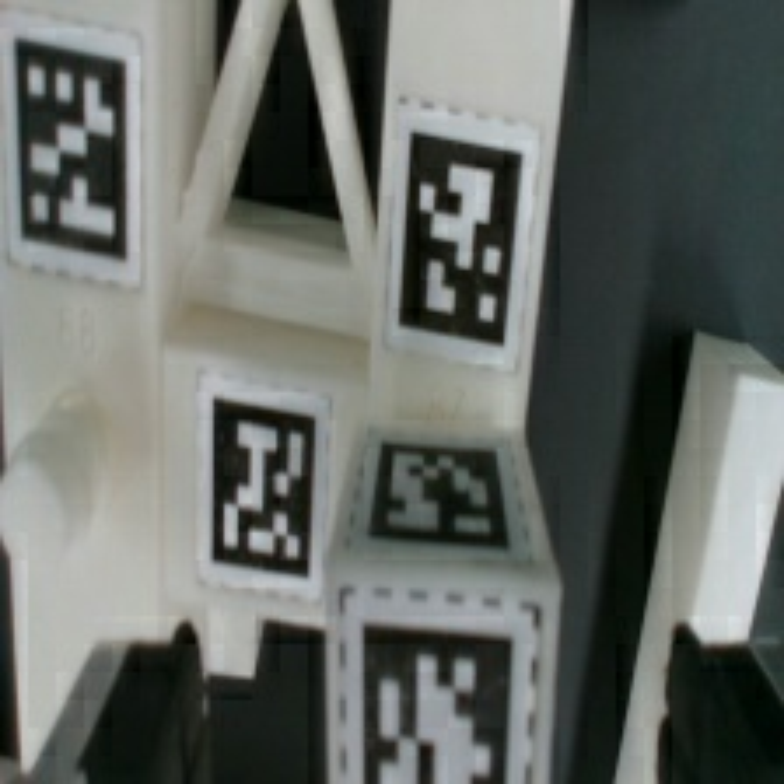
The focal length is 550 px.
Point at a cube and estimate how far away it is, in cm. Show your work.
Position in the image: (446, 582)
Edges: (330, 605), (558, 605)
Size in pixels = 558 − 330 = 228 px
Real size ≈ 2.8 cm
Depth = focal length × real size / size in pixels = 550 × 2.8 / 228 = 6.8 cm
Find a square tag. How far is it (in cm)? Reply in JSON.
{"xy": [71, 92], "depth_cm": 10.1}
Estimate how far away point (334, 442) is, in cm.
11.2
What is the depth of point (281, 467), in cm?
11.2
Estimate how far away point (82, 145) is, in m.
0.102
